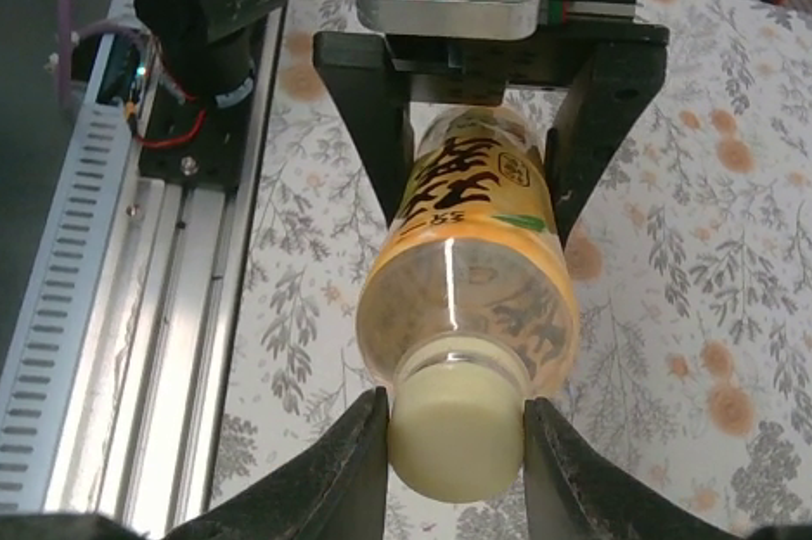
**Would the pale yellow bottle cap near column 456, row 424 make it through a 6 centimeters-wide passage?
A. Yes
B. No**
A

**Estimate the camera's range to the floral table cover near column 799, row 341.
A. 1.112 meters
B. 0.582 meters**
B

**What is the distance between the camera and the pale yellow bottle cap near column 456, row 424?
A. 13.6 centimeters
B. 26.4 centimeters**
A

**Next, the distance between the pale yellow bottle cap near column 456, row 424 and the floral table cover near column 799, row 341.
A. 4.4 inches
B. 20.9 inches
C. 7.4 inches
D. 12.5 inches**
B

